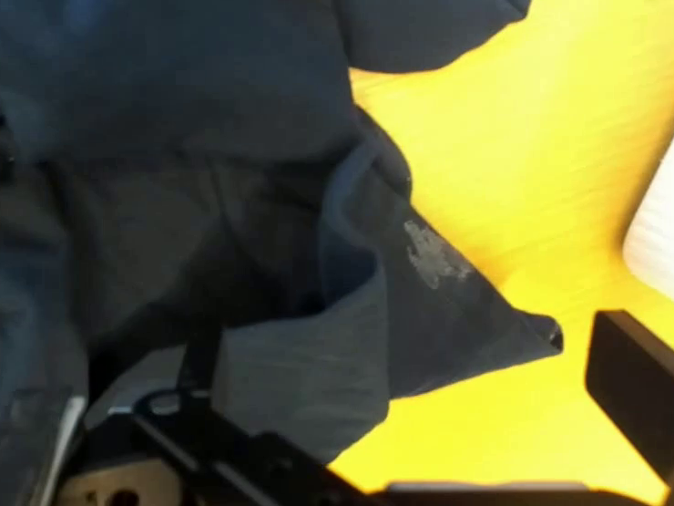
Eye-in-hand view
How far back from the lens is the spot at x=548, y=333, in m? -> It's roughly 0.258 m from the lens.
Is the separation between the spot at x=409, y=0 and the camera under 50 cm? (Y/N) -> Y
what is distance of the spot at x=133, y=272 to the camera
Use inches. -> Maybe 8.8 in.
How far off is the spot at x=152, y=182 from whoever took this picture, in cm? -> The spot at x=152, y=182 sits about 21.8 cm away.
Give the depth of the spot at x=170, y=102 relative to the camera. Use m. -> About 0.194 m from the camera.
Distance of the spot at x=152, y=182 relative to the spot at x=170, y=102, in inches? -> 1.3 in or so.
